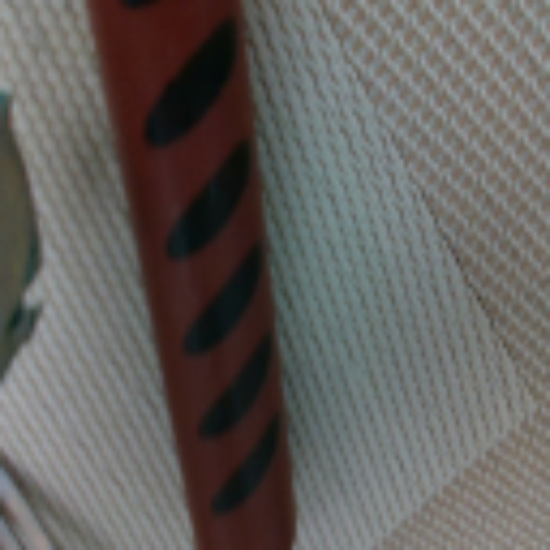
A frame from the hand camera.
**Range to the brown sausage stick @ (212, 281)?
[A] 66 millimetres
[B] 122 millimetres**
[A]

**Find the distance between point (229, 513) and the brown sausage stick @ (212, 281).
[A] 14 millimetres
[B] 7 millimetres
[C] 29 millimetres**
[C]

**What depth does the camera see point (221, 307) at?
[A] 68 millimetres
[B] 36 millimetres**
[A]

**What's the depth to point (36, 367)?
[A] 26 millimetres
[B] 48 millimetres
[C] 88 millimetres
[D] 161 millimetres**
[C]

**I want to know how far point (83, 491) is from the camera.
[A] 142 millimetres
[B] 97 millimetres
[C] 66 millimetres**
[B]

